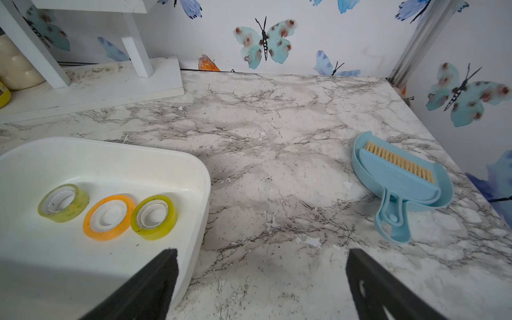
Prompt: Does a leftward translation of the gripper move it away from the orange roll? Answer in JSON.
Response: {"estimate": false}

Prompt: Picture the gripper moving 3 cm forward the way it points: would its fingertips end up short of the blue dustpan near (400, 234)? Answer in JSON.
Response: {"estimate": true}

Prompt: Measured from the camera's view, what's the offset of the orange roll near (107, 218) from the blue dustpan near (400, 234) in left/right, up/down and forward/back? I need it in cm. No need to be exact. Positive means right and down and forward. Answer in JSON.
Response: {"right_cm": -35, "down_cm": -1, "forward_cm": 2}

